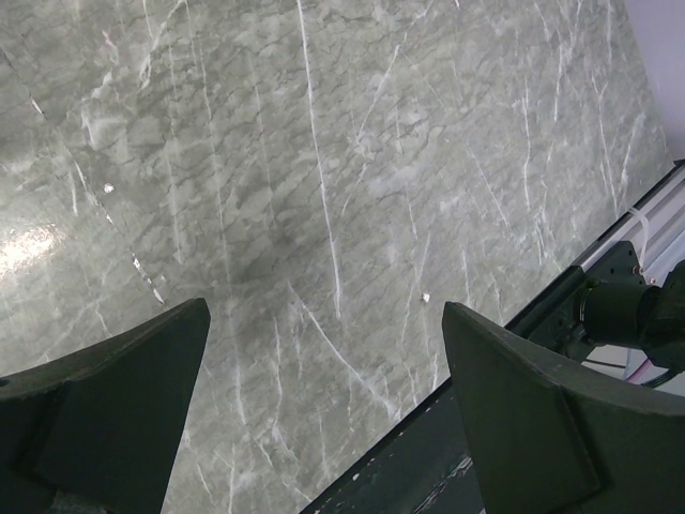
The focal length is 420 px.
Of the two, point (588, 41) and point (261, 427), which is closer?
point (261, 427)

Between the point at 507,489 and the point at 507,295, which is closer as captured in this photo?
the point at 507,489

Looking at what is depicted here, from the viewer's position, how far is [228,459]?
27.7cm

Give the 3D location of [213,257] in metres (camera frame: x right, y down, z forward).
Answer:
(-0.083, -0.001, 0.274)

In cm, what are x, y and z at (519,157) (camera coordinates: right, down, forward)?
(17.3, -9.9, 40.4)

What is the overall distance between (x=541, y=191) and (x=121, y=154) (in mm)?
372

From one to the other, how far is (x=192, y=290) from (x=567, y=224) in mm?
376

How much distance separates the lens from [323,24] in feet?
1.02

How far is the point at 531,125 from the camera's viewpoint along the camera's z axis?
412 mm

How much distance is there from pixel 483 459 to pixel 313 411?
0.21m

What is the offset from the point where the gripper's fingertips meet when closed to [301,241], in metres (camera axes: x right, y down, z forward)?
(-0.023, -0.031, 0.153)

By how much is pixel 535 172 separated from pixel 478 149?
7.7 cm

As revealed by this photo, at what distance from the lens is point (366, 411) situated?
0.33 m

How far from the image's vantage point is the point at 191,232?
268 millimetres

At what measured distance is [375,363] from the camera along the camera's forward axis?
12.94 inches

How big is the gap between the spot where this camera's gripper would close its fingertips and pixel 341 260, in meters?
0.17

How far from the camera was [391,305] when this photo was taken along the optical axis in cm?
33.6

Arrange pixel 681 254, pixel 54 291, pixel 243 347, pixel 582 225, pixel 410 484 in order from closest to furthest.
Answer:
pixel 54 291 < pixel 243 347 < pixel 410 484 < pixel 582 225 < pixel 681 254

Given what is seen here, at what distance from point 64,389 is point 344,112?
0.28 m

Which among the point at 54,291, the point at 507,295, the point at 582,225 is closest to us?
the point at 54,291

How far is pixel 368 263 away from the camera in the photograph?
32.7 cm

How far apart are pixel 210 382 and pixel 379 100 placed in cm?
24.5

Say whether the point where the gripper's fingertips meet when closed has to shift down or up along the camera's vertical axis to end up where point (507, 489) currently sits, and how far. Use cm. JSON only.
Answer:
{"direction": "down", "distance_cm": 3.3}

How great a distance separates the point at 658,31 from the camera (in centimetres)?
48.6

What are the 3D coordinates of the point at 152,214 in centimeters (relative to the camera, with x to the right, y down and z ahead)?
(-11.7, -2.8, 25.8)

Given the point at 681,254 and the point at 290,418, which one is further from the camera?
the point at 681,254

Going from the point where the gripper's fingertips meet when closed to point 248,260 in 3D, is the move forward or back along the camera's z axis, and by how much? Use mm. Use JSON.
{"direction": "forward", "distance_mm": 135}
